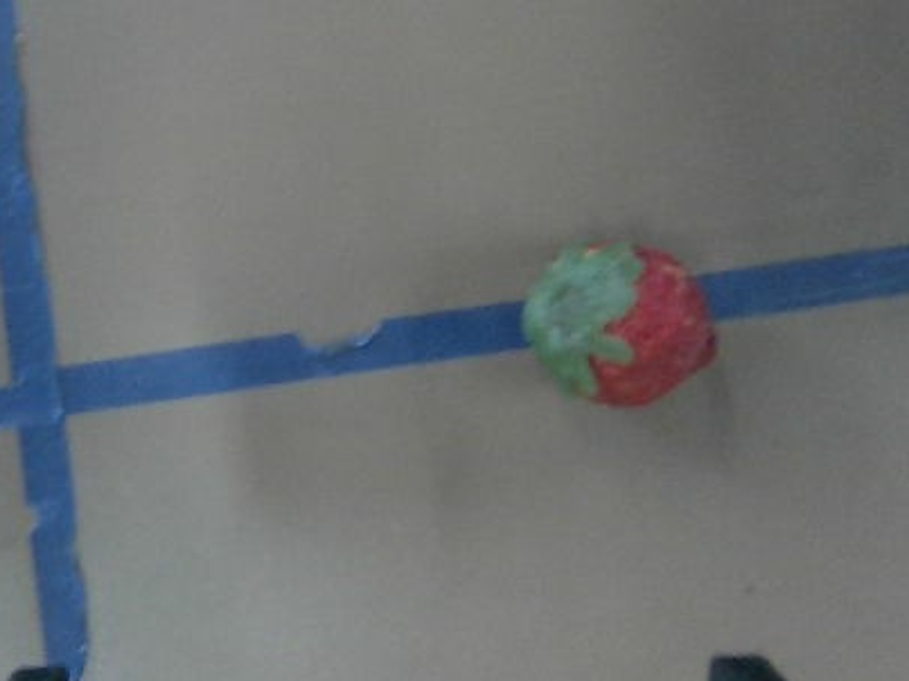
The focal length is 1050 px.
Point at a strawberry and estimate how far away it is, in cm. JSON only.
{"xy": [612, 319], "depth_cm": 18.5}
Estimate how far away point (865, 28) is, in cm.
21.2
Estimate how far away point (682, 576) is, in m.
0.212
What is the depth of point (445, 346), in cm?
21.2
